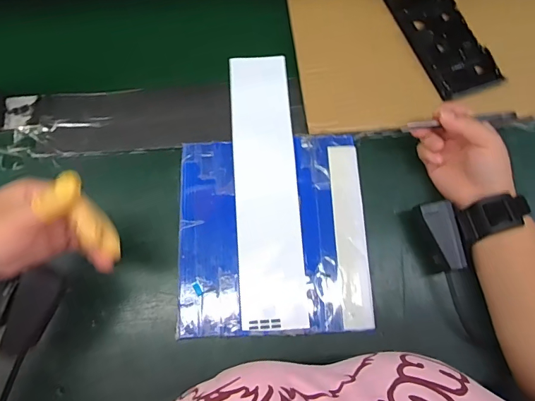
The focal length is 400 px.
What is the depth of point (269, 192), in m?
0.42
